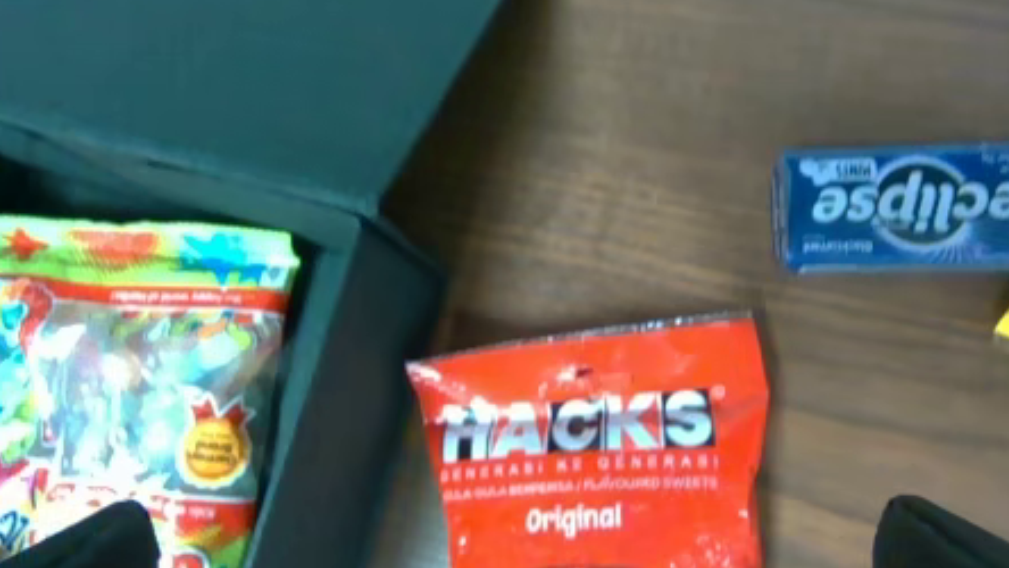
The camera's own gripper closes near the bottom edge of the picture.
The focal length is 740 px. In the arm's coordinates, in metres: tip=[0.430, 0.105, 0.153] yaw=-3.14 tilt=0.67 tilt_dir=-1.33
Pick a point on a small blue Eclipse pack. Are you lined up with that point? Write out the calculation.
Small blue Eclipse pack: at (932, 207)
Going straight down, the gripper lands at: (588, 498)
Gap right in the image ≈ 0.107 m
Gap up in the image ≈ 0.088 m
Image right, in the arm's axes = (cos(yaw), sin(yaw)) = (cos(-3.14), sin(-3.14)) = (-1.000, -0.002)
Image up, in the arm's axes = (-sin(yaw), cos(yaw)) = (0.002, -1.000)
Move = gap right · image right + gap up · image up = 0.107 · (-1.000, -0.002) + 0.088 · (0.002, -1.000) = (-0.107, -0.088) m
Goal = tip + move = (0.430, 0.105) + (-0.107, -0.088) = (0.323, 0.017) m
Length of the move = √((-0.107)² + (-0.088)²) = 0.139 m
Lined up (within 0.02 m)? 0.139 ≥ 0.02, so no
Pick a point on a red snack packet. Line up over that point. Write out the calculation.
Red snack packet: at (594, 428)
Going straight down, the gripper lands at: (588, 498)
Gap right in the image ≈ 0.002 m
Gap up in the image ≈ 0.021 m
Image right, in the arm's axes = (cos(yaw), sin(yaw)) = (cos(-3.14), sin(-3.14)) = (-1.000, -0.002)
Image up, in the arm's axes = (-sin(yaw), cos(yaw)) = (0.002, -1.000)
Move = gap right · image right + gap up · image up = 0.002 · (-1.000, -0.002) + 0.021 · (0.002, -1.000) = (-0.002, -0.021) m
Goal = tip + move = (0.430, 0.105) + (-0.002, -0.021) = (0.428, 0.084) m
Length of the move = √((-0.002)² + (-0.021)²) = 0.021 m
Lined up to begin with (within 0.02 m)? 0.021 ≥ 0.02, so no
